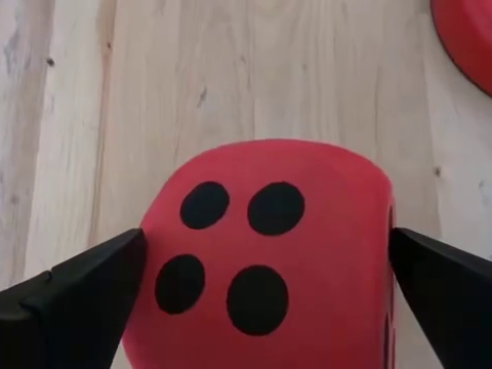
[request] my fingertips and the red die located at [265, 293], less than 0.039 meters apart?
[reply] Yes.
